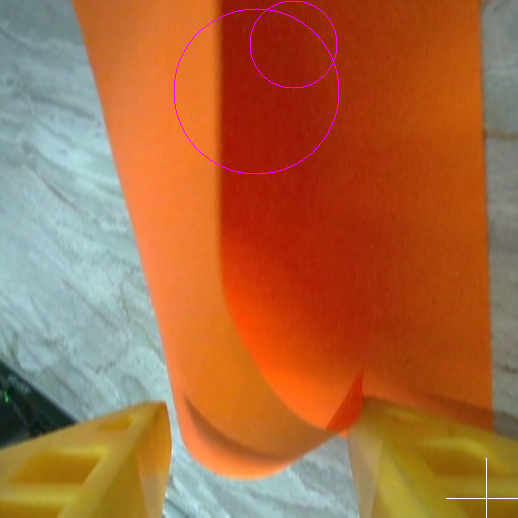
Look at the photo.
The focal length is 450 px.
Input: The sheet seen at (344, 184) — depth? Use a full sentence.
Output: The sheet seen at (344, 184) lies at roughly 8.4 centimetres from the camera.
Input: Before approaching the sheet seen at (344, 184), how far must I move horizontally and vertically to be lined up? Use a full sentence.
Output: To face the sheet seen at (344, 184) head-on, the hand should translate 1.6 centimetres to the right and 4.8 centimetres up.
